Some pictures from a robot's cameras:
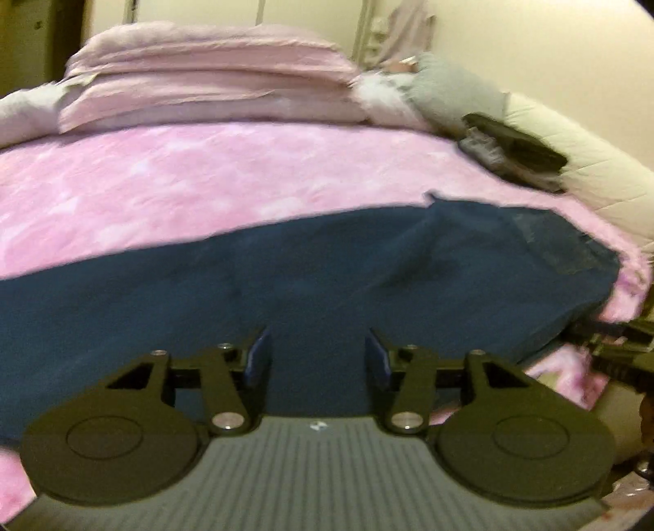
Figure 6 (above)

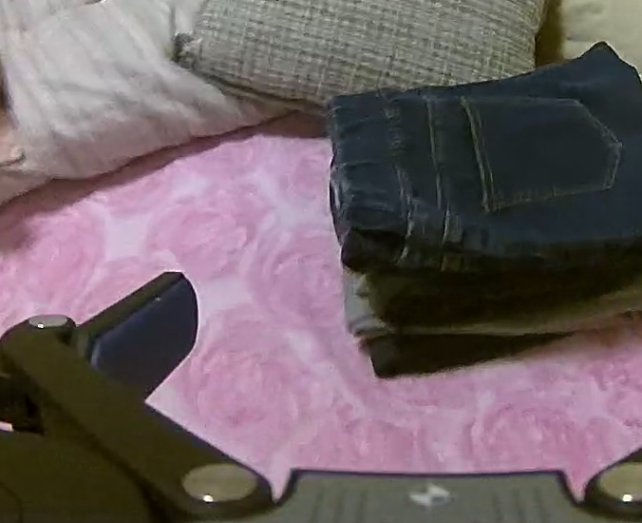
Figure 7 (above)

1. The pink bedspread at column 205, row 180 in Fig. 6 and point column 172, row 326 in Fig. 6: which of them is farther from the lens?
pink bedspread at column 205, row 180 in Fig. 6
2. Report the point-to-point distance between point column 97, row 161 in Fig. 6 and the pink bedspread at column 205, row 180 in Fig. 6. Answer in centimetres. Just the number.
23.2
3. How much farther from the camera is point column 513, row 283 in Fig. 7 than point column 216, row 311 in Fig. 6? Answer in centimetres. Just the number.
38.3
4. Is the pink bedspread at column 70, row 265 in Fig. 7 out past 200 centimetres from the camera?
no
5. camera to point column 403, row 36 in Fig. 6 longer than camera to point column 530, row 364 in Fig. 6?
yes
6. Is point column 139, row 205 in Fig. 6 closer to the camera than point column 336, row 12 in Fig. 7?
yes
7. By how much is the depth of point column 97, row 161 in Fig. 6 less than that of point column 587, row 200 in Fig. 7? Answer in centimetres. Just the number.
14.9
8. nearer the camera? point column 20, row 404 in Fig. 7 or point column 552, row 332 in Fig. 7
point column 20, row 404 in Fig. 7
